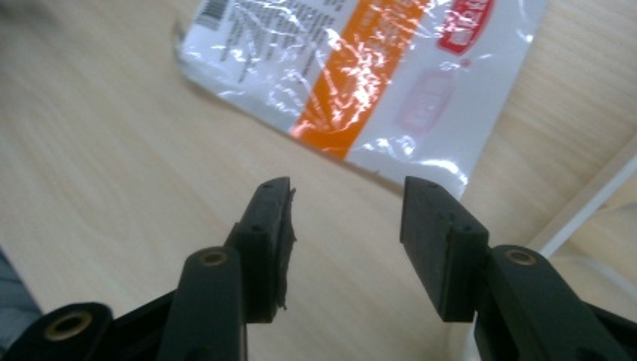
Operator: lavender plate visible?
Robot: nope
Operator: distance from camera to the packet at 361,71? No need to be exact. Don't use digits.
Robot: twenty centimetres
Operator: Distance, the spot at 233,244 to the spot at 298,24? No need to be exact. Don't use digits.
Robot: eighteen centimetres
